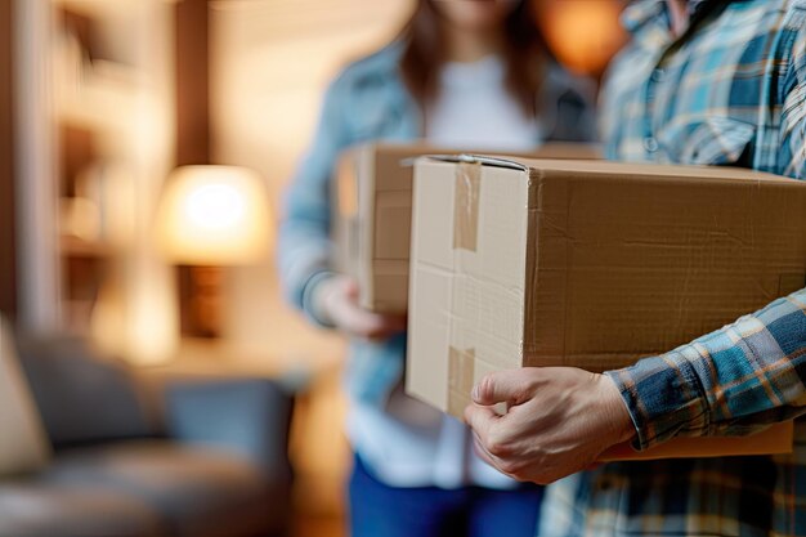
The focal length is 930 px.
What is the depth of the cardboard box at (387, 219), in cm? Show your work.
Endpoints: (338, 158), (597, 157)
True size ≈ 32.3 cm
Apparent size = √((597 − 338)² + (158 − 157)²) = 259 px
Distance = focal length × true size / apparent size = 930 × 32.3 / 259 = 116.0 cm
